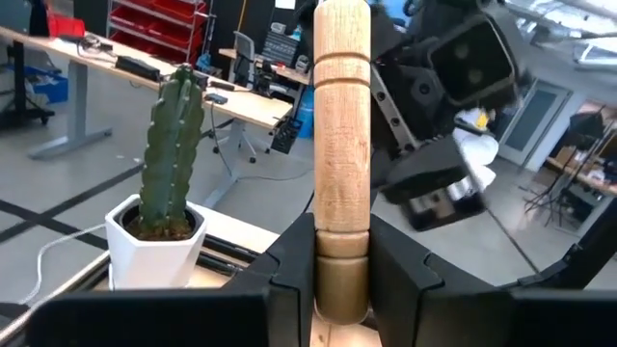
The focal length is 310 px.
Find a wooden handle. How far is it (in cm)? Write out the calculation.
Pixel: (341, 75)
Opposite edges: (315, 162), (369, 162)
Size in pixels = 369 - 315 = 54 px
Real size ≈ 1.5 cm
Distance = focal length · real size / size in pixels = 310 · 1.5 / 54 = 8.6 cm
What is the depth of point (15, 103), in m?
2.253
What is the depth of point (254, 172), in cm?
291.9
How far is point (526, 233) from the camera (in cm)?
381.3
